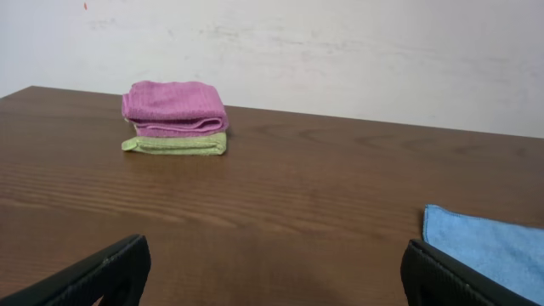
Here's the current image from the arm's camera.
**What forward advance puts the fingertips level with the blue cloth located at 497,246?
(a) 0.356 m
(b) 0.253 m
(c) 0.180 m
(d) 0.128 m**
c

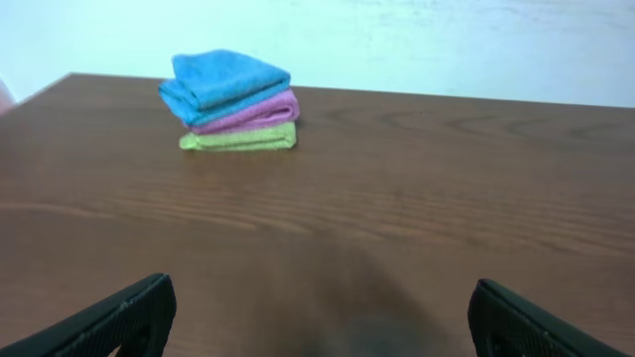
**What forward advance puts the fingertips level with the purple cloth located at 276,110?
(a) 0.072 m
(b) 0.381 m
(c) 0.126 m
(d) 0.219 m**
b

